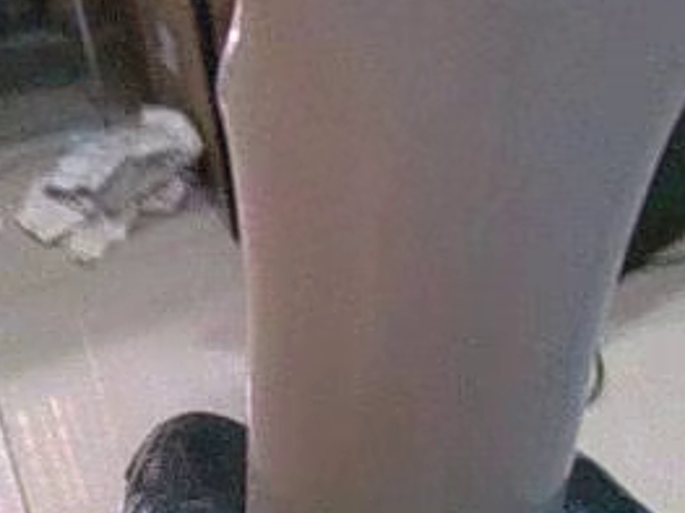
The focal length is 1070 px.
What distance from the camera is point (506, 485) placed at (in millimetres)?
60

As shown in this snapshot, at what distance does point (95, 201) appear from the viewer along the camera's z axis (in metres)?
1.53

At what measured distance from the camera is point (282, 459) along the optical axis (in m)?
0.06

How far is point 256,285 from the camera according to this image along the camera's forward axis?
0.197ft

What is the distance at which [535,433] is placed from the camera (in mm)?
60

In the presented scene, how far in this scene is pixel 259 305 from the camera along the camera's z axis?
60 mm

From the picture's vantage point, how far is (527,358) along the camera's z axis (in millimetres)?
58

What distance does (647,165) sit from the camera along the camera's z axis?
0.06 metres
